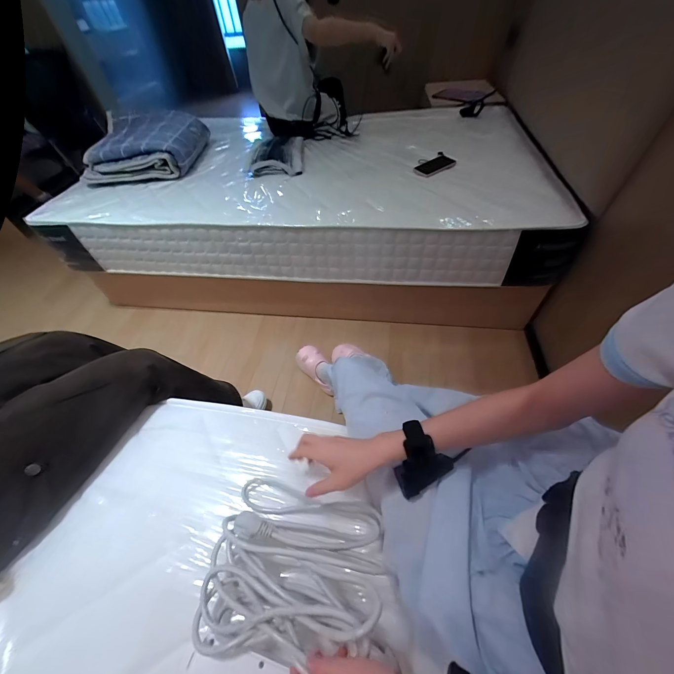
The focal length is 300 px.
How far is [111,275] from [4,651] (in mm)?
1306

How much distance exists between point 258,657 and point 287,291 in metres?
1.12

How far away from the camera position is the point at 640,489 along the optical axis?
19.8 cm

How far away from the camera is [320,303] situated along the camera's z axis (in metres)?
1.30

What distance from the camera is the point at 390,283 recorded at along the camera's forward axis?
3.585 feet

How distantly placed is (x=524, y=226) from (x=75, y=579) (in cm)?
123.0

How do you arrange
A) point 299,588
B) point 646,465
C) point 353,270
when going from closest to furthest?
point 646,465 → point 299,588 → point 353,270

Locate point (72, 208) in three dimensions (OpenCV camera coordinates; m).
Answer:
(-1.034, -0.500, 1.160)

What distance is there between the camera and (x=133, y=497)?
478mm

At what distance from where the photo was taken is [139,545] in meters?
0.44

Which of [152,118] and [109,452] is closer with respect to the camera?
[109,452]

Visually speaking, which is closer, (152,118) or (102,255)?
(102,255)

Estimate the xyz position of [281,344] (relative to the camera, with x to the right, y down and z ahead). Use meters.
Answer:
(-0.254, 0.035, 1.370)

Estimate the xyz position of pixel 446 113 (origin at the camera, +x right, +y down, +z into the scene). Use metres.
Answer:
(0.525, -1.074, 1.425)

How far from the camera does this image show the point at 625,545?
0.626ft

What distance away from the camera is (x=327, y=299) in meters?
1.29

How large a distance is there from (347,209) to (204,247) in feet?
1.80

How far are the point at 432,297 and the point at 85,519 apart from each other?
1.16 metres

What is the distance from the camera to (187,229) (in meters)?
1.06

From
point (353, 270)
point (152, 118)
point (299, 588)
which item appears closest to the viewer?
point (299, 588)

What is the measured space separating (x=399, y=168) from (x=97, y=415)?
116.6 cm

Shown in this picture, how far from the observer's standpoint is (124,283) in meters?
1.37

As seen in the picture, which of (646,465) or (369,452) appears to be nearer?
(646,465)
